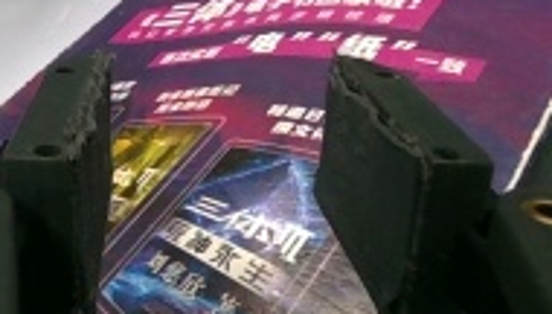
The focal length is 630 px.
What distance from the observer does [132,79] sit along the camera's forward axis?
0.223 meters

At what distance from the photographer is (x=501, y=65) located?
0.598 feet

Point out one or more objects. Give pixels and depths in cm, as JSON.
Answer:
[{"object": "purple magazine", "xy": [367, 4], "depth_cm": 21.0}]

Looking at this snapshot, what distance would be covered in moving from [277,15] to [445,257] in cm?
15.5

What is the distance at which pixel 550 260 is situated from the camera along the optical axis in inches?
2.67

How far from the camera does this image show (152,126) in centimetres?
19.3

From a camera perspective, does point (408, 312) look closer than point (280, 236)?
Yes

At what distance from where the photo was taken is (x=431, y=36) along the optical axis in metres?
0.194

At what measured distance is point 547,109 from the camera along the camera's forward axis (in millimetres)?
170

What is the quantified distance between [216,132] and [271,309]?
2.32 inches

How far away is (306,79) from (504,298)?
12.4 cm

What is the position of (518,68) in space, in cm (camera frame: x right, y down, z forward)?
(6.4, -2.4, 18.1)

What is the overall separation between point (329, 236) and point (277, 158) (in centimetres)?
2.8

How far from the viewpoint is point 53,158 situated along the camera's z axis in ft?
0.233

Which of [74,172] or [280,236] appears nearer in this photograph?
[74,172]

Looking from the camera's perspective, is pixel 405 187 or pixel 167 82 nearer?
pixel 405 187

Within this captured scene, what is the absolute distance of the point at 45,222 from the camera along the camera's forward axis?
73 millimetres

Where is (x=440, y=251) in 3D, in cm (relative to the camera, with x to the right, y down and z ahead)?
(1.9, 1.1, 8.1)
